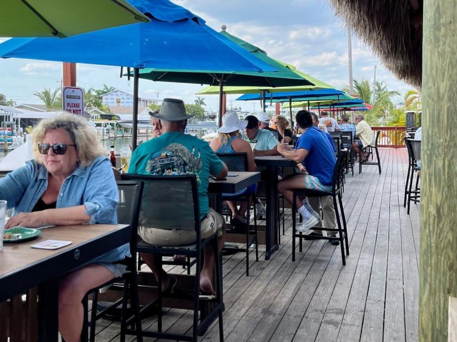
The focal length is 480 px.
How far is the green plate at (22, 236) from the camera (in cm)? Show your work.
Edge pixels: (3, 235), (40, 235)
Actual size ≈ 14.4 cm
Size in pixels = 40 - 3 = 37 px
Distance = focal length · actual size / size in pixels = 480 · 14.4 / 37 = 186.8 cm
